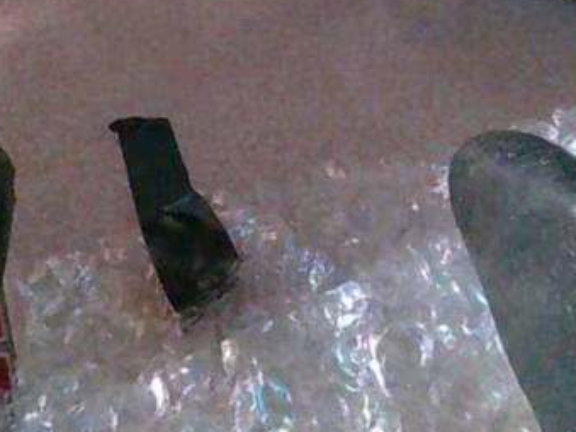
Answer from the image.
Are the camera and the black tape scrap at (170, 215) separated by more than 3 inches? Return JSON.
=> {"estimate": true}
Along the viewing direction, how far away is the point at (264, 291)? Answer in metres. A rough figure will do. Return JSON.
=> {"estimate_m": 0.13}
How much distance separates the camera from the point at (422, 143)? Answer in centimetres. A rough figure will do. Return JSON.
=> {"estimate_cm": 17}
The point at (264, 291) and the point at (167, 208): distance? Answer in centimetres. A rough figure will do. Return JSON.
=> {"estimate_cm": 3}
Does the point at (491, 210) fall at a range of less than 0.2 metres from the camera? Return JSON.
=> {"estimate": true}
